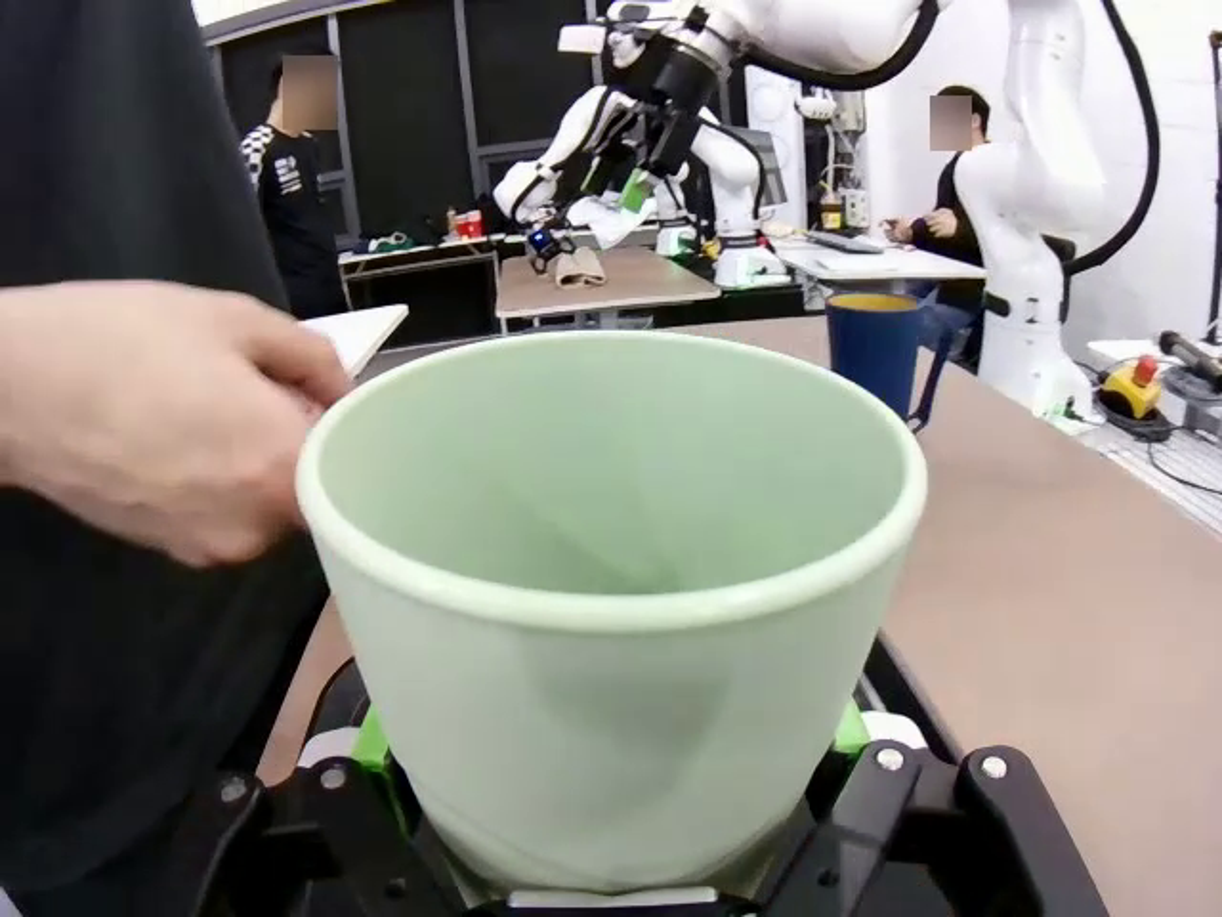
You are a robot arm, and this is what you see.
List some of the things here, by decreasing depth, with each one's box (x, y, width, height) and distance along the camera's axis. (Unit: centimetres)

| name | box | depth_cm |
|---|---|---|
| computer monitor | [727, 128, 62, 80] | 266.6 |
| beige cloth | [554, 246, 53, 42] | 204.9 |
| blue mug | [827, 292, 130, 140] | 47.3 |

